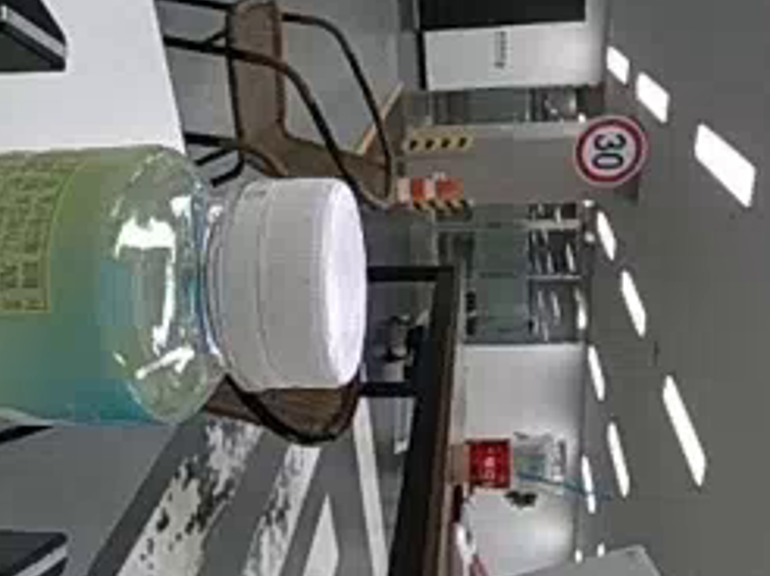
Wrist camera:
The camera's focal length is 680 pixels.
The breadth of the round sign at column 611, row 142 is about 0.46 m.
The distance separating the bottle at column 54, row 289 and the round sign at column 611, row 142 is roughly 4.72 m.
